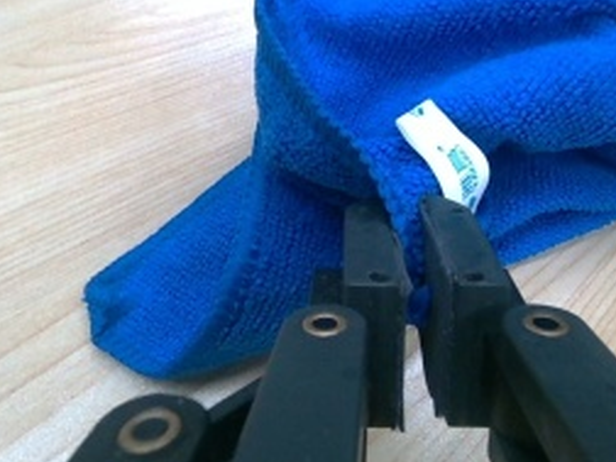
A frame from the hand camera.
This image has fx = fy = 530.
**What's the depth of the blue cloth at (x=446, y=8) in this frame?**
11.8 cm.

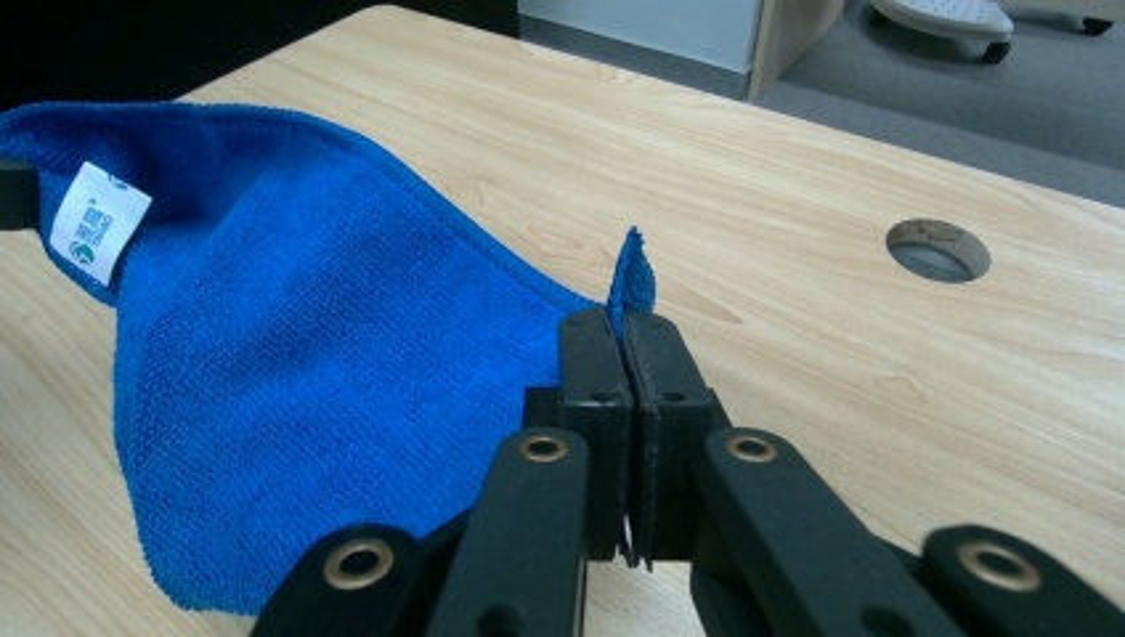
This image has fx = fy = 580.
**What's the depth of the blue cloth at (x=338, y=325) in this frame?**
15.4 cm.

